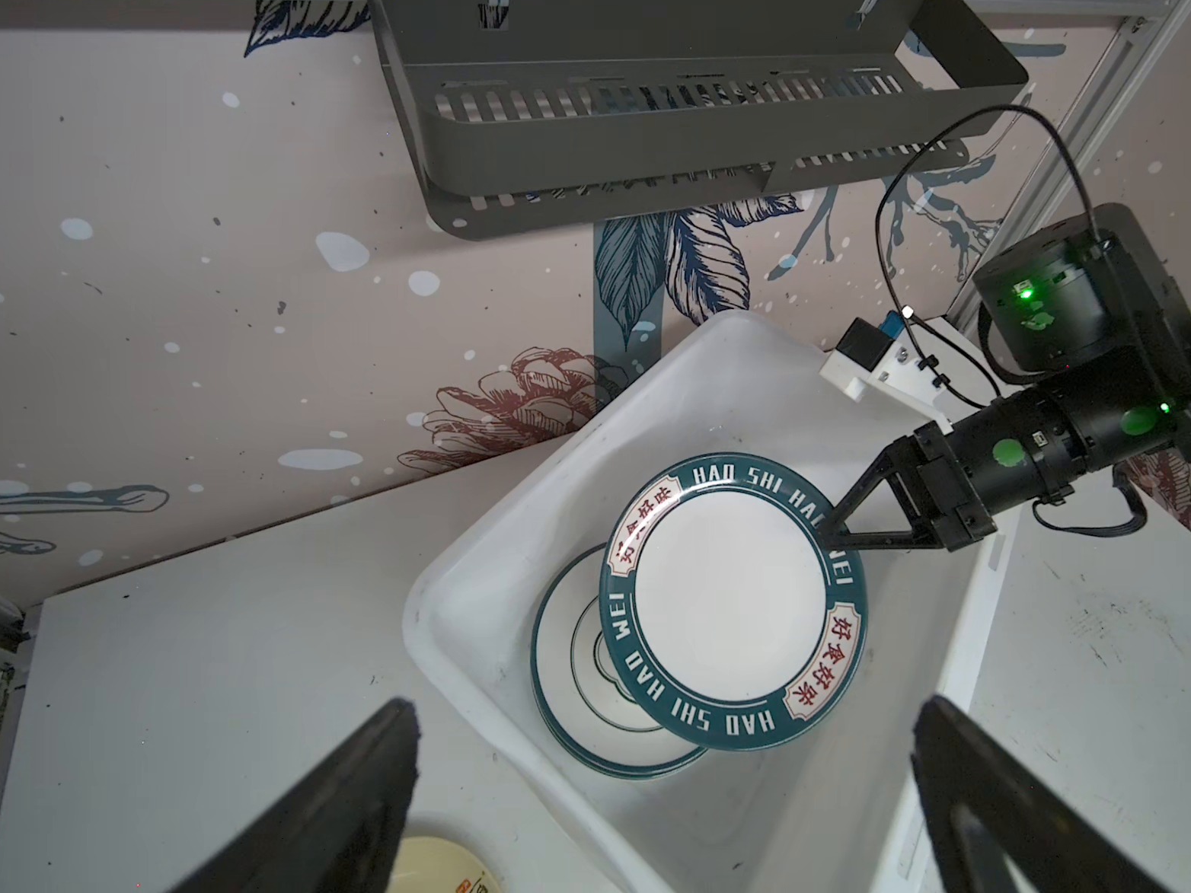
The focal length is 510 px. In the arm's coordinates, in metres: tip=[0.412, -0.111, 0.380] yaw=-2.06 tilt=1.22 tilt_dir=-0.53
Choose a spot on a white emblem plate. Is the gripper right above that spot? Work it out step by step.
White emblem plate: pixel (592, 694)
Spot straight below the gripper: (613, 864)
Error right in the picture ~ -0.018 m
Error up in the picture ~ 0.113 m
Picture right, in the arm's axes = (cos(yaw), sin(yaw)) = (cos(-2.06), sin(-2.06)) = (-0.470, -0.883)
Picture up, in the arm's axes = (-sin(yaw), cos(yaw)) = (0.883, -0.470)
Move = error right * picture right + error up * picture up = -0.018 * (-0.470, -0.883) + 0.113 * (0.883, -0.470) = (0.108, -0.037) m
New position = tip + move = (0.412, -0.111) + (0.108, -0.037) = (0.520, -0.148) m
Distance to move = sqrt(0.108**2 + (-0.037)**2) = 0.114 m
Lined up (within 0.02 m)? 0.114 >= 0.02, so no
